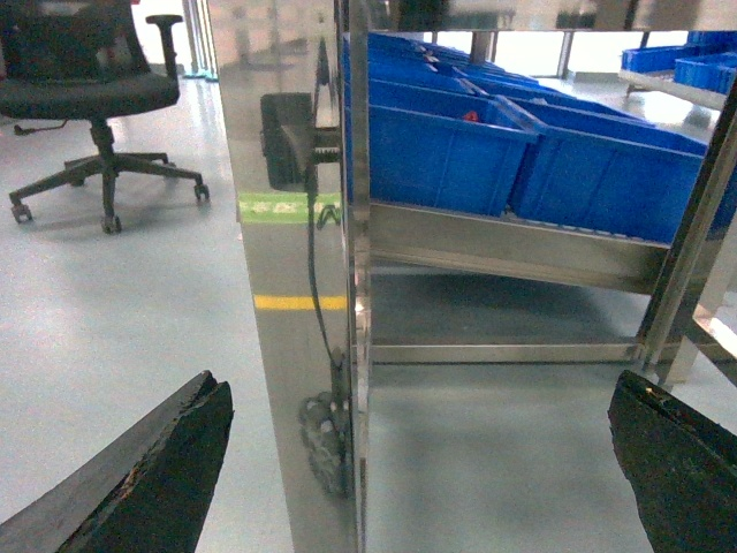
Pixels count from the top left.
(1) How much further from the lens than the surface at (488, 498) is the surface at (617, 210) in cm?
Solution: About 17.6 cm
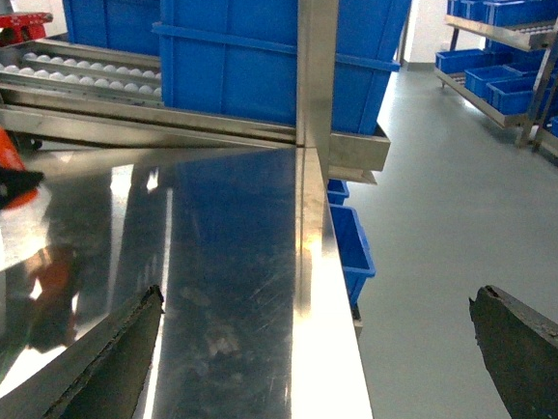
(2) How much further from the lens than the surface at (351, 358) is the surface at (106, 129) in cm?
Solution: About 41.5 cm
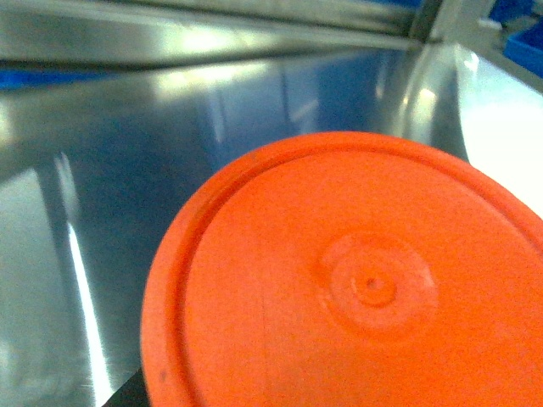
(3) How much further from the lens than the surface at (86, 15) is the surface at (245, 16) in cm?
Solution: About 8.5 cm
